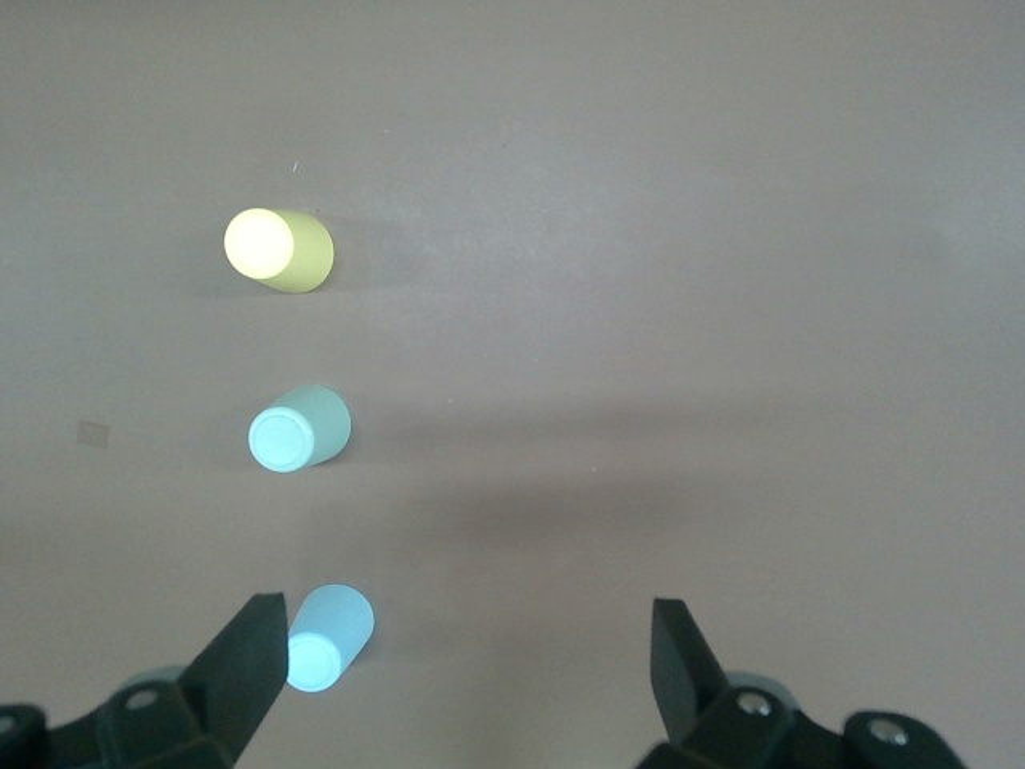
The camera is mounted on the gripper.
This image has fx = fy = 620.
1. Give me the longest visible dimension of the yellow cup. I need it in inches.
3.7
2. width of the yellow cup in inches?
2.6
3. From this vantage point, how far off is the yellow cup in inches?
19.8
